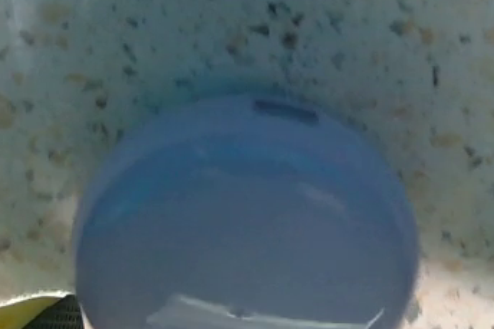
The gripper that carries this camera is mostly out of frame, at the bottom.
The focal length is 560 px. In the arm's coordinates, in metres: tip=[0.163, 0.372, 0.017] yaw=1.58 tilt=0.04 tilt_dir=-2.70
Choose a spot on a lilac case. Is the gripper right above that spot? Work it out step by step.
Lilac case: pixel (247, 247)
Spot straight below the gripper: (300, 325)
Error right in the picture ≈ -0.007 m
Error up in the picture ≈ 0.021 m
Picture right, in the arm's axes = (cos(yaw), sin(yaw)) = (cos(1.58), sin(1.58)) = (-0.009, 1.000)
Picture up, in the arm's axes = (-sin(yaw), cos(yaw)) = (-1.000, -0.009)
Move = error right × picture right + error up × picture up = -0.007 × (-0.009, 1.000) + 0.021 × (-1.000, -0.009) = (-0.021, -0.007) m
New position = tip + move = (0.163, 0.372) + (-0.021, -0.007) = (0.142, 0.365) m
Distance to move = √((-0.021)² + (-0.007)²) = 0.022 m
Lined up (within 0.02 m)? 0.022 ≥ 0.02, so no
